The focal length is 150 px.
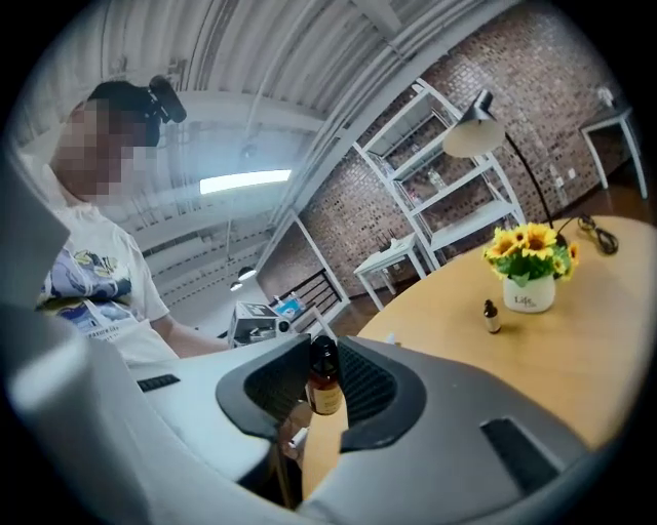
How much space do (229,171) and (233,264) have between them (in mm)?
3692

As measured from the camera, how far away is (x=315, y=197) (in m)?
3.121

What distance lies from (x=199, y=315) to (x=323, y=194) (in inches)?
204.95

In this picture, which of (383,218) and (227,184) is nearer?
(227,184)

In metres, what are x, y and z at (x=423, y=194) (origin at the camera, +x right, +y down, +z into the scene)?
(1.341, -0.840, 1.804)

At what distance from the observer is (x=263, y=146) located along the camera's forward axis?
1950 millimetres

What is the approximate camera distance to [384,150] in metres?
1.741

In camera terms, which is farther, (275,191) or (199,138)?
(275,191)

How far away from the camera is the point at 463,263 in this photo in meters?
0.542

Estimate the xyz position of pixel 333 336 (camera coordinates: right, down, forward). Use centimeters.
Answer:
(10.4, 95.8, 171.3)

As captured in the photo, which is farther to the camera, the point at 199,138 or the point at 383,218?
the point at 383,218

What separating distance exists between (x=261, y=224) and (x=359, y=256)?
2.752 m

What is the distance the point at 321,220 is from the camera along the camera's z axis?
326.9cm

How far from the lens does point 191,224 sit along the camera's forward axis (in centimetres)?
205.8

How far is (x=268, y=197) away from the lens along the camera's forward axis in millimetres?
3225

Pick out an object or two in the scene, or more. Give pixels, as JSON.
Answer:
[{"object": "amber bottle", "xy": [324, 380]}]

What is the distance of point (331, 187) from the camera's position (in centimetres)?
278.5

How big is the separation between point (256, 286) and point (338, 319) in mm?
3840
